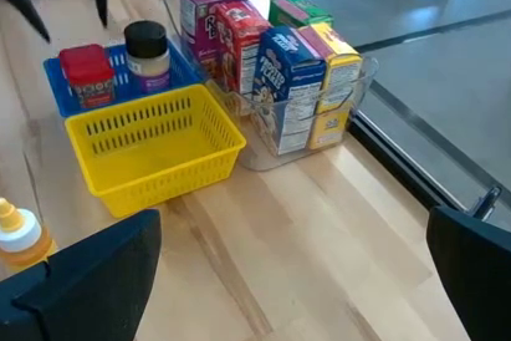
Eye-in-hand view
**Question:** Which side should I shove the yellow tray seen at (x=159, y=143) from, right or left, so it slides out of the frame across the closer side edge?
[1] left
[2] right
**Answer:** 2

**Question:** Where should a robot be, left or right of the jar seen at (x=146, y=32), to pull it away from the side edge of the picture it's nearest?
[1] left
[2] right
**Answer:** 2

